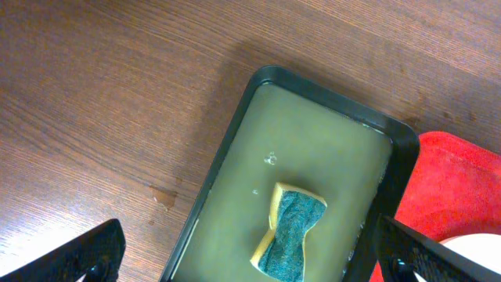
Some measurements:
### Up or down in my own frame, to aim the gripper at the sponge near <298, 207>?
down

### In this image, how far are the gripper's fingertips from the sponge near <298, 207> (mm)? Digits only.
173

